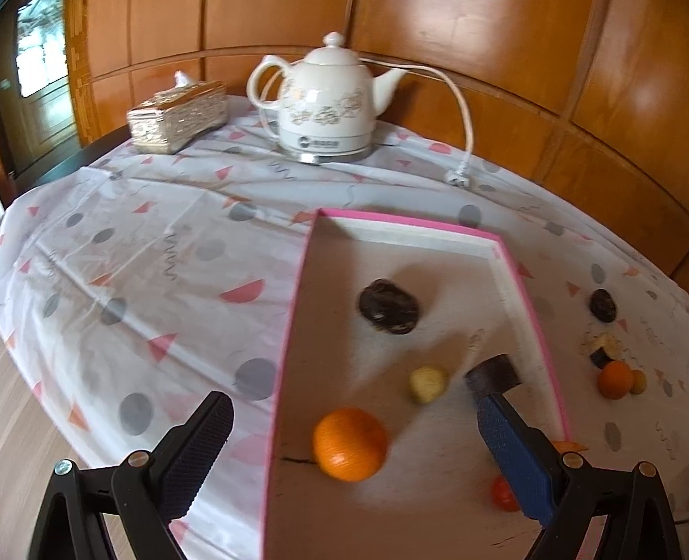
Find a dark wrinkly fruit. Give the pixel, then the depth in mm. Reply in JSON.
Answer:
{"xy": [388, 305], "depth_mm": 204}

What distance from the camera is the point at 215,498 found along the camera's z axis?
13.3 centimetres

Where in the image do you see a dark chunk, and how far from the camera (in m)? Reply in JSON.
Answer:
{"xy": [494, 374], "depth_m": 0.171}

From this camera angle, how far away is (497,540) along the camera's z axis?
11.9 cm

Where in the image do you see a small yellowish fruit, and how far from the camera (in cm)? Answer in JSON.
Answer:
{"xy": [427, 383], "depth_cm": 17.5}

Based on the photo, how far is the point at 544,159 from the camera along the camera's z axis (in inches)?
16.11

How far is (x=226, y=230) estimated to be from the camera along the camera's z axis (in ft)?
0.979

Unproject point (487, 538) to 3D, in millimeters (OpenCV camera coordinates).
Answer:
(87, 156, 121)

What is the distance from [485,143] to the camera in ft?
1.462

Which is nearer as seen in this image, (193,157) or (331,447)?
(331,447)

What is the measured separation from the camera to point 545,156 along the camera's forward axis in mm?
405

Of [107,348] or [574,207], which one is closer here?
[107,348]

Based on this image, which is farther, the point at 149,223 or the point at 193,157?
the point at 193,157

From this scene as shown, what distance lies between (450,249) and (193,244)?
26.0 centimetres

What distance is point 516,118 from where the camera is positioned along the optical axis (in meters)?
0.393

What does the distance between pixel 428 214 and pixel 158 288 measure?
296 mm

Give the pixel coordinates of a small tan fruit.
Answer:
(638, 382)

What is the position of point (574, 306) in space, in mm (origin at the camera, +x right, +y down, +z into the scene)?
(269, 25, 286)

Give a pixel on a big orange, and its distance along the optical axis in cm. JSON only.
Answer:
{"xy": [350, 444], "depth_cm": 13.3}

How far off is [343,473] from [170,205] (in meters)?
0.345

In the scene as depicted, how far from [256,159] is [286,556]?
0.443 m

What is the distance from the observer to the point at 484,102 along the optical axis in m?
0.402
